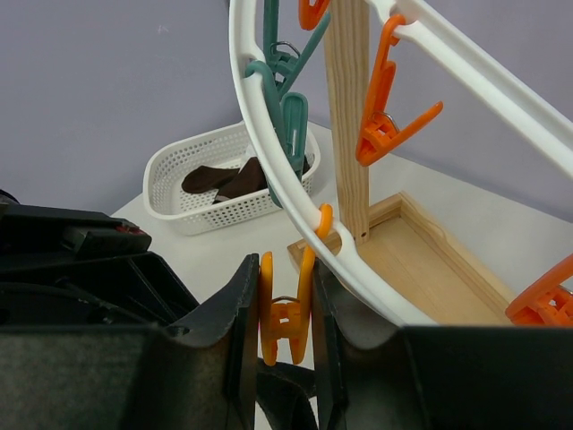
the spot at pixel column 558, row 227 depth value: 58.8 centimeters
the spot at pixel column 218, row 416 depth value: 6.7 centimeters
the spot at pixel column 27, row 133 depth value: 64.1 centimeters
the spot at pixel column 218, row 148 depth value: 81.3 centimeters
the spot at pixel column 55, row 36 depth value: 60.8 centimeters
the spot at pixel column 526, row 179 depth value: 60.5 centimeters
